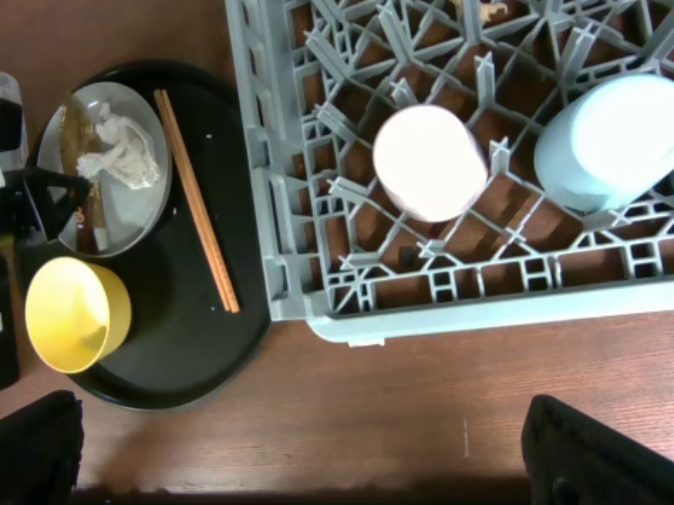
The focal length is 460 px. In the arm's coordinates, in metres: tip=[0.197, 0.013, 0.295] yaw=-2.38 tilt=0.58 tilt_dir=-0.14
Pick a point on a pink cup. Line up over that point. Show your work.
Pink cup: pixel (428, 161)
Where the gripper would land: (441, 298)
Error right in the image ≈ 0.002 m
Error up in the image ≈ 0.091 m
Image right, in the arm's axes = (cos(yaw), sin(yaw)) = (cos(-2.38), sin(-2.38)) = (-0.724, -0.690)
Image up, in the arm's axes = (-sin(yaw), cos(yaw)) = (0.690, -0.724)
Move = error right · image right + error up · image up = 0.002 · (-0.724, -0.690) + 0.091 · (0.690, -0.724) = (0.061, -0.067) m
Target = tip + move = (0.197, 0.013) + (0.061, -0.067) = (0.258, -0.054) m
Distance to move = √(0.061² + (-0.067)²) = 0.091 m
Lined up before the move (within 0.02 m)? 0.091 ≥ 0.02, so no
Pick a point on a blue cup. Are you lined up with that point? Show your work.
Blue cup: pixel (619, 138)
Where the gripper would land: (441, 298)
Error right in the image ≈ 0.100 m
Error up in the image ≈ 0.096 m
Image right, in the arm's axes = (cos(yaw), sin(yaw)) = (cos(-2.38), sin(-2.38)) = (-0.724, -0.690)
Image up, in the arm's axes = (-sin(yaw), cos(yaw)) = (0.690, -0.724)
Move = error right · image right + error up · image up = 0.100 · (-0.724, -0.690) + 0.096 · (0.690, -0.724) = (-0.006, -0.139) m
Target = tip + move = (0.197, 0.013) + (-0.006, -0.139) = (0.191, -0.126) m
Distance to move = √((-0.006)² + (-0.139)²) = 0.139 m
Lined up (within 0.02 m)? 0.139 ≥ 0.02, so no
